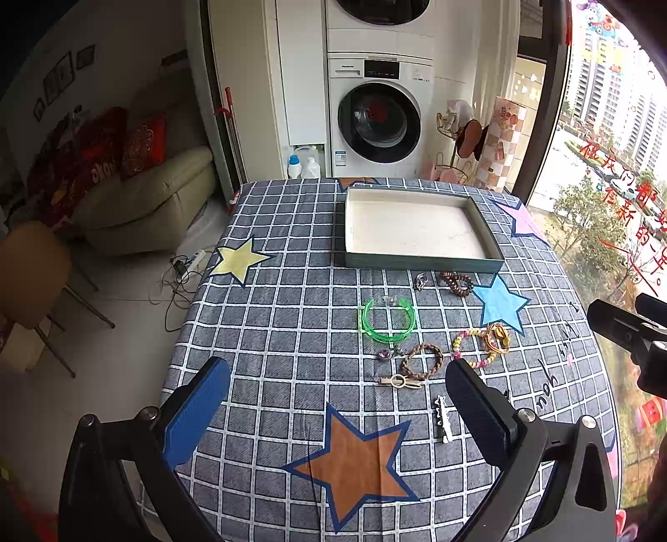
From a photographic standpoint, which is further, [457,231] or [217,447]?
[457,231]

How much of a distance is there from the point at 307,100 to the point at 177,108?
78.1cm

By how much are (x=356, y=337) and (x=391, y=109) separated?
1.298 meters

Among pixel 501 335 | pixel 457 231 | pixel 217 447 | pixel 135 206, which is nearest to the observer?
pixel 217 447

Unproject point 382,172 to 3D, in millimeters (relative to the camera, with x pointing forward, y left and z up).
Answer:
(1582, -312, 753)

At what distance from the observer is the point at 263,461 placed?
0.814 ft

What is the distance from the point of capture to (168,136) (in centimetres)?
113.1

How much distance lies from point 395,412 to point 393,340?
101 mm

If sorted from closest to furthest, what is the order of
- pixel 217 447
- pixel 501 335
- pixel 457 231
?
pixel 217 447 → pixel 501 335 → pixel 457 231

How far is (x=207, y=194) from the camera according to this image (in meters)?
1.268

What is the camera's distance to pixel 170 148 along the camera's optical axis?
3.915 feet

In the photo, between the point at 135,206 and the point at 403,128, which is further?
the point at 403,128

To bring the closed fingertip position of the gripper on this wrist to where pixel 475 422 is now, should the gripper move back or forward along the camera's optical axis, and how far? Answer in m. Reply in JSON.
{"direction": "back", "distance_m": 0.054}

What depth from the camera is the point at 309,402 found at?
0.297 m

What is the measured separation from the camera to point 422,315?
37.1 cm

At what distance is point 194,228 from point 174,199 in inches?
17.91

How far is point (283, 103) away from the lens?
1.197 metres

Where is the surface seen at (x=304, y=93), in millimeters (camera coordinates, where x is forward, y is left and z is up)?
(1187, 186, 1119)

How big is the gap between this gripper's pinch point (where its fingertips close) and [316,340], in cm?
22.7

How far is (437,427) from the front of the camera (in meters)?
0.267

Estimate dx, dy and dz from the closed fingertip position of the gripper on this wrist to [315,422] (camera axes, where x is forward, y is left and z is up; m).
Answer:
(0.151, 0.025, -0.132)

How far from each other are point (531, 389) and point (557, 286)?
25.8cm

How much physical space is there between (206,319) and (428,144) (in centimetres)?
161.5

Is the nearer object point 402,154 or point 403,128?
point 403,128

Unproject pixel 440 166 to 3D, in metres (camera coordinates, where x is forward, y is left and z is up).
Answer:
(1.378, -0.644, 0.731)

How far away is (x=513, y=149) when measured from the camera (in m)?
0.899

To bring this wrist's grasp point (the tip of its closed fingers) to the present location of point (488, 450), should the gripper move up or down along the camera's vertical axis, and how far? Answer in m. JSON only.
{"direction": "down", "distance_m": 0.023}
